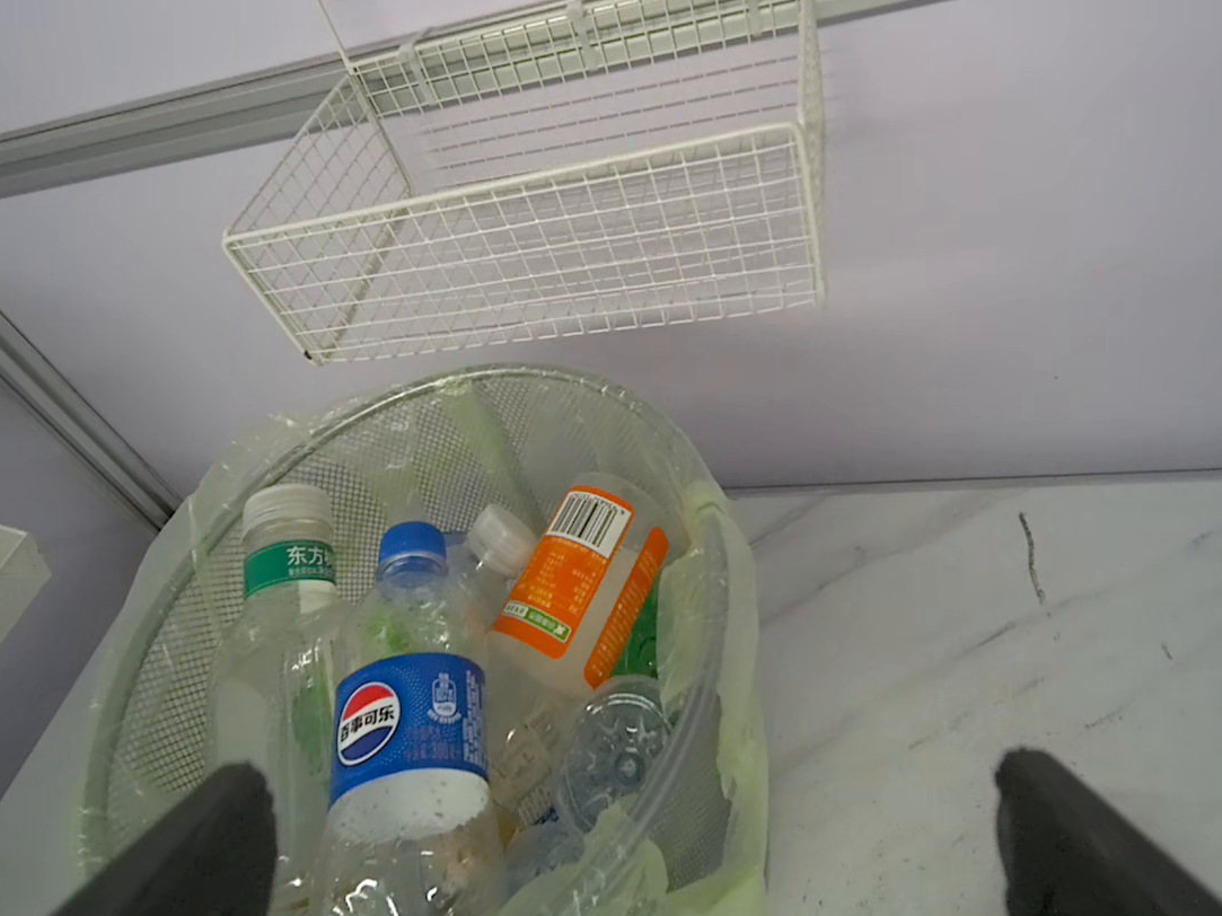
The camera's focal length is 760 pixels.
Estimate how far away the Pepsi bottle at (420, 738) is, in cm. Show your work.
Real size ~ 5.3 cm
Edges: (334, 738), (484, 738)
Size in pixels = 484 - 334 = 150 px
Depth = focal length * real size / size in pixels = 760 * 5.3 / 150 = 26.9 cm
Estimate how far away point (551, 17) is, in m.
0.41
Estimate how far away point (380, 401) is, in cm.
40.6
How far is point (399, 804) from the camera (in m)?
0.26
